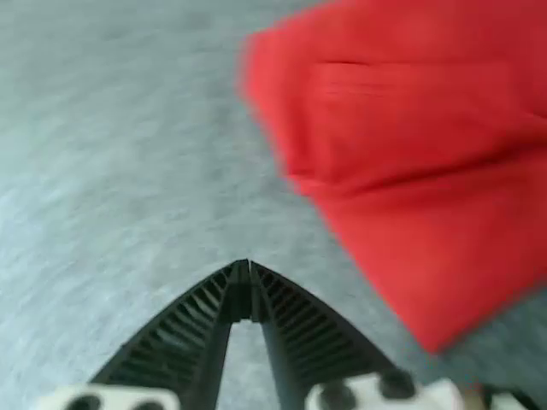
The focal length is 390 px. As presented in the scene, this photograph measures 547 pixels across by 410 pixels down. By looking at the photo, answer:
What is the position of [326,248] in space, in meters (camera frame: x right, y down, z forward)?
(0.034, 0.027, 0.243)

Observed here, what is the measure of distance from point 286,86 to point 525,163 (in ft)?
0.452

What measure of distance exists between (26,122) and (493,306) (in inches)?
14.73

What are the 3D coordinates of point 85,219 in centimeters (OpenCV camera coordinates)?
(-14.6, 1.1, 30.5)

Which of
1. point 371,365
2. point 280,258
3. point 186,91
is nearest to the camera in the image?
point 371,365

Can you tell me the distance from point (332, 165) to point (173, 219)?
12.4 cm

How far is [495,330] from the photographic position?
208 mm

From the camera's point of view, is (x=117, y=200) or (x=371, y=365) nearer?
(x=371, y=365)

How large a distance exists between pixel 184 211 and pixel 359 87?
0.145m

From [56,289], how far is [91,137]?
125 mm

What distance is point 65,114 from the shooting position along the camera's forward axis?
1.047 ft

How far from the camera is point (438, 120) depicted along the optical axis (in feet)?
0.712

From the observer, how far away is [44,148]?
1.061 feet

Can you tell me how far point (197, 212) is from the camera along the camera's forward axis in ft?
0.899

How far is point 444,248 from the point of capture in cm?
21.8

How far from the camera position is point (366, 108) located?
22.5cm

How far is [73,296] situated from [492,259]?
29.4 centimetres

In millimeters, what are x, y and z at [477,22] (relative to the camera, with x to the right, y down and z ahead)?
(118, -105, 222)

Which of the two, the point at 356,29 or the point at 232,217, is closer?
the point at 356,29

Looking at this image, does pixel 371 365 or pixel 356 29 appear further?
pixel 356 29

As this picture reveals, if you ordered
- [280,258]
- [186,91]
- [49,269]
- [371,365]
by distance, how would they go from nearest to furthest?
[371,365] < [280,258] < [186,91] < [49,269]

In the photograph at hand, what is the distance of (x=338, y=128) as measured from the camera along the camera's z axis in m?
0.226

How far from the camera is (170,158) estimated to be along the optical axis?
0.283m
